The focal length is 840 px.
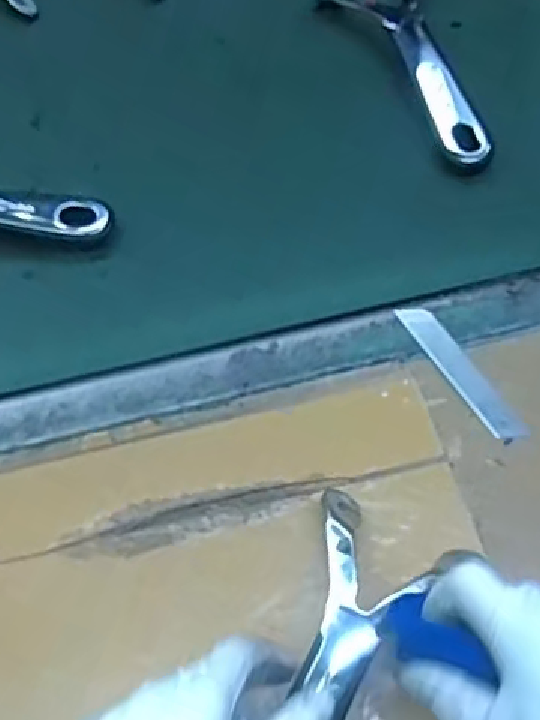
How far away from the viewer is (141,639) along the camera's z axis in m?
0.423

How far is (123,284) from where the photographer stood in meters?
0.526

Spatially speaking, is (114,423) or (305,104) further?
(305,104)

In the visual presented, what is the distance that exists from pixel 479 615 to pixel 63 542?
222mm

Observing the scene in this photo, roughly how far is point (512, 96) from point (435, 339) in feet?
0.669

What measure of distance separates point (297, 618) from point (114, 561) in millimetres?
100

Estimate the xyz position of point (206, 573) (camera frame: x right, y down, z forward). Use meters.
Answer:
(-0.034, 0.113, 0.438)

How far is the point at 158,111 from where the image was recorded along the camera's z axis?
60.6cm

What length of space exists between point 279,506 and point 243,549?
30mm

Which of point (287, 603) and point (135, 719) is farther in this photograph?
point (287, 603)

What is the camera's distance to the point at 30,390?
1.620 feet

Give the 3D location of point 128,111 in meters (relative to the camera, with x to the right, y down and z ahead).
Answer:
(-0.101, -0.176, 0.609)

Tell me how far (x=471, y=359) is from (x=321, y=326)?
3.61 inches

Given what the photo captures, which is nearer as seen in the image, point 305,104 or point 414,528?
point 414,528

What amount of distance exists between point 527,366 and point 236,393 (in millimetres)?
172

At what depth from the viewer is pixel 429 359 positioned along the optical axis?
49.2cm

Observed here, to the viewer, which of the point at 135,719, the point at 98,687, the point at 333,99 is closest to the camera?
the point at 135,719

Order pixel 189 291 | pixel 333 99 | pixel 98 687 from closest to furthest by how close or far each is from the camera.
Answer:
pixel 98 687 → pixel 189 291 → pixel 333 99

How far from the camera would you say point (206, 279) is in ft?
1.738

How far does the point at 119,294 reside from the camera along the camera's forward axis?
522 millimetres

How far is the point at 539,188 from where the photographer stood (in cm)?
55.0

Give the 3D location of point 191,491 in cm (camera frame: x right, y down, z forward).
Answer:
(-4.3, 7.2, 45.6)

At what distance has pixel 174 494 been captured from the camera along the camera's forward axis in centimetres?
45.5
